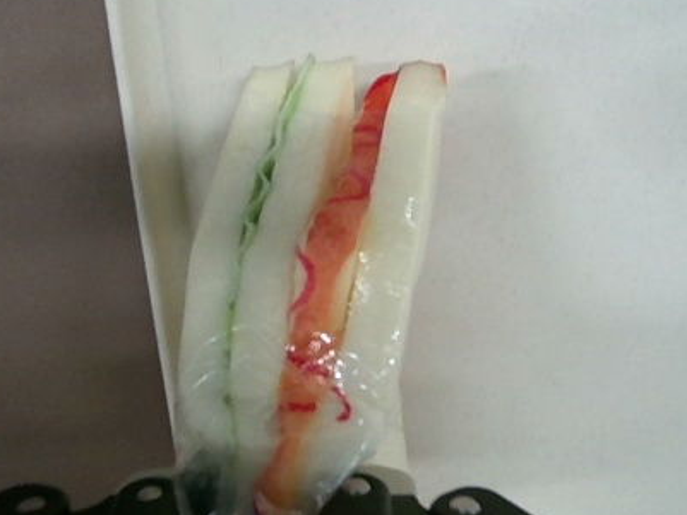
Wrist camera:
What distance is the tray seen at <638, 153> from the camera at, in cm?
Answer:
19.0
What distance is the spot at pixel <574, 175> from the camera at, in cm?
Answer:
19.3
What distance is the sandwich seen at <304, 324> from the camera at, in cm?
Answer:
12.4
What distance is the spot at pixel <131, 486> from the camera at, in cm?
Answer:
10.9
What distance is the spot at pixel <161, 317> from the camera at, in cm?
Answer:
21.1
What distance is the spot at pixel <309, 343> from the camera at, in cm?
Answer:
12.3
